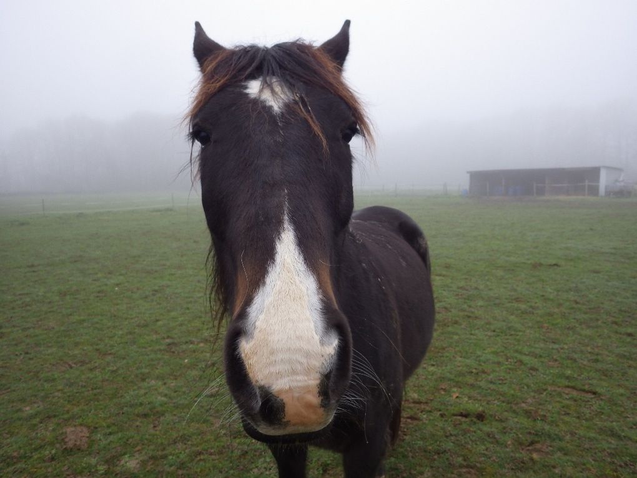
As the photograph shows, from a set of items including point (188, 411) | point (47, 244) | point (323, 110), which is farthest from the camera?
point (47, 244)

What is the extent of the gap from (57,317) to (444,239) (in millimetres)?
12046

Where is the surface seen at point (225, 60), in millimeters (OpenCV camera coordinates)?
(-507, -970, 2027)

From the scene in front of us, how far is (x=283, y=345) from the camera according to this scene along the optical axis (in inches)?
45.3

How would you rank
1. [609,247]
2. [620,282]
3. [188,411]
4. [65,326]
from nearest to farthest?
[188,411]
[65,326]
[620,282]
[609,247]

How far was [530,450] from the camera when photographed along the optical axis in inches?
131

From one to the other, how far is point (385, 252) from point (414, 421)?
180cm

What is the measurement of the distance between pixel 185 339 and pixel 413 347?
3.93 metres

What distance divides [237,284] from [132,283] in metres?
8.29

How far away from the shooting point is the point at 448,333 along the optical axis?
5789mm

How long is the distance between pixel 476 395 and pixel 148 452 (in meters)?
3.38

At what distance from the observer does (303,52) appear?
81.0 inches

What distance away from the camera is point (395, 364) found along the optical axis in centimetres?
243

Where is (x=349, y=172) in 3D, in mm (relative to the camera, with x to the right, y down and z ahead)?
(163, -353, 1972)

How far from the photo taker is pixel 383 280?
2783 millimetres

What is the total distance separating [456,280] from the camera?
866cm

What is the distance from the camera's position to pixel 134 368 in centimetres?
488

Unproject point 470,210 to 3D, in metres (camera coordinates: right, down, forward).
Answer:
(10.42, -1.93, 25.56)

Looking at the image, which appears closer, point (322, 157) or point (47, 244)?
point (322, 157)

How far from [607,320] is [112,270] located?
36.2 feet

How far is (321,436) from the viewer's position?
145 centimetres

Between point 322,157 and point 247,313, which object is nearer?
point 247,313

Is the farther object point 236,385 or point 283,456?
point 283,456
